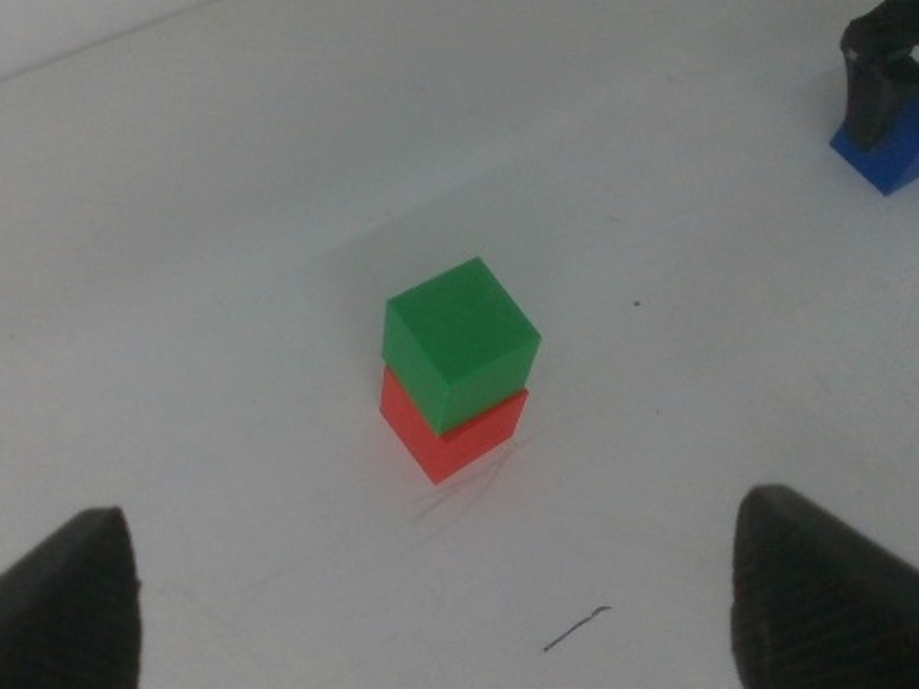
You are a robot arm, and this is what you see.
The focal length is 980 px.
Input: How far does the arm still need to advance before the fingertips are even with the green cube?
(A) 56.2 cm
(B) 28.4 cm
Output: (B)
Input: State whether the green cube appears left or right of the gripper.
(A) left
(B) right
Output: (B)
